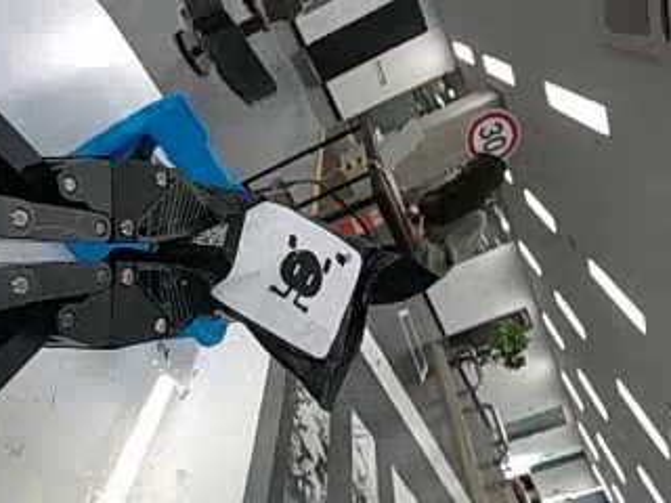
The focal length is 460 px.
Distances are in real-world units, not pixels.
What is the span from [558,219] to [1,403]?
5.822 m

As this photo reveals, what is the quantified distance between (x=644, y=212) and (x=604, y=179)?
1.709 feet

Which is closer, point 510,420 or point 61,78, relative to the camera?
point 61,78

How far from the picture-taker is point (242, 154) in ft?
10.419

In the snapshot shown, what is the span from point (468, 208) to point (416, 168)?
2894mm

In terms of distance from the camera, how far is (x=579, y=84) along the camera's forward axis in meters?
3.626

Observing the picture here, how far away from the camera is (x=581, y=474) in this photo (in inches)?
272.67

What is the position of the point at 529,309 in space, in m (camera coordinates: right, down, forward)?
(3.219, 0.958, 7.387)

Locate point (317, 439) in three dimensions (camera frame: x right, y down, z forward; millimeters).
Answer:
(-98, 1061, 2577)

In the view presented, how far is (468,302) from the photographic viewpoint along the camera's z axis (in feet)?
24.668

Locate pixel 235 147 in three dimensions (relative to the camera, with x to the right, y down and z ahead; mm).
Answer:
(-675, -709, 3140)

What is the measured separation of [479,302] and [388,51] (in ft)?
13.910

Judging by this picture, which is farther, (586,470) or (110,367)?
(586,470)

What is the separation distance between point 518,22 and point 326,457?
4.154 meters

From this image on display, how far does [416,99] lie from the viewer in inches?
275.64

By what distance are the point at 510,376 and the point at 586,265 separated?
3083 millimetres

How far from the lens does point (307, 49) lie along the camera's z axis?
6834mm

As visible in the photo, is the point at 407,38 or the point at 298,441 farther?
the point at 407,38

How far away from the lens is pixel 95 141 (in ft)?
1.452

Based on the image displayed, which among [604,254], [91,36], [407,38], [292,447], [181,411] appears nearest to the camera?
[181,411]

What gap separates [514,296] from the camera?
7.400 m

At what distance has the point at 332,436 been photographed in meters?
2.755

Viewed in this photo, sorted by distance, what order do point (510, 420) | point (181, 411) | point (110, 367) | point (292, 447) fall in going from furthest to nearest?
point (510, 420) → point (292, 447) → point (181, 411) → point (110, 367)
